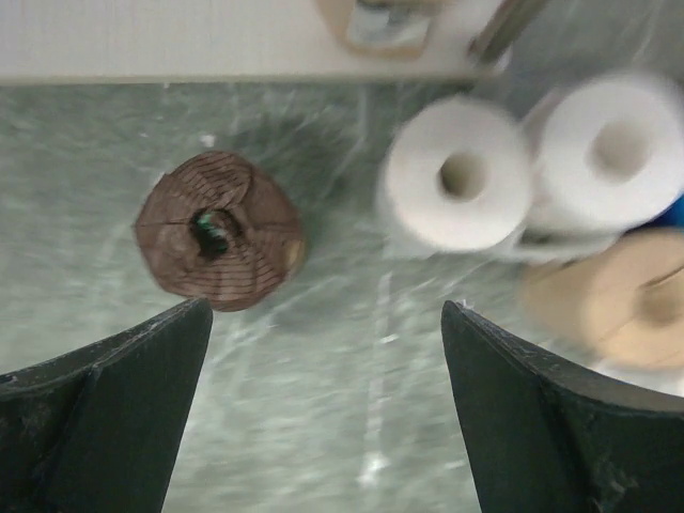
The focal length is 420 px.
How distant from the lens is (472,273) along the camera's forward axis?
1.338 feet

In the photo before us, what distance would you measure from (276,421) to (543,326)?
0.902 feet

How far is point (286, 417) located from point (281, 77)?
313 millimetres

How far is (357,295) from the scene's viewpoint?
0.408m

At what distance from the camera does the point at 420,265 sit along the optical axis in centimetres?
40.7

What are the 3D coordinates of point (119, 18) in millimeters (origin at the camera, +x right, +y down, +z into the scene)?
(-181, -197, 338)

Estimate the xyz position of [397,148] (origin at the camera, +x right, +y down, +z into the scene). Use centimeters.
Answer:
(4.1, -8.1, 30.4)

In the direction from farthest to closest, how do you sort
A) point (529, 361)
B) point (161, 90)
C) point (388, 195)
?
point (161, 90) → point (388, 195) → point (529, 361)

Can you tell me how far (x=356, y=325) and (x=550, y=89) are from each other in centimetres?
29.8

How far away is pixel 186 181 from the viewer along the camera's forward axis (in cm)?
29.0

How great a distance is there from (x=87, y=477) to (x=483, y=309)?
379 millimetres

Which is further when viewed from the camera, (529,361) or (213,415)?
(213,415)

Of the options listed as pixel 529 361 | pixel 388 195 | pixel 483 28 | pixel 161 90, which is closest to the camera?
pixel 529 361

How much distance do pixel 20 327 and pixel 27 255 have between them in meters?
0.071

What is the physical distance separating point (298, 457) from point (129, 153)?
1.120 ft

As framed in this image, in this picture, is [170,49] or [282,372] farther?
[282,372]

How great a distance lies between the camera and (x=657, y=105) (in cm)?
29.1

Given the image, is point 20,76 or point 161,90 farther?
point 161,90

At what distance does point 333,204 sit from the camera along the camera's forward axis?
406 mm

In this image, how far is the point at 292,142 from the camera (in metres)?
0.405

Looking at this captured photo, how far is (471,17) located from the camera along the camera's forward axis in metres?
0.337

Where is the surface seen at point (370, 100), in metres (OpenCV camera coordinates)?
(0.029, -0.153, 0.404)

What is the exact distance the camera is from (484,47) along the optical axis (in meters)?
0.320
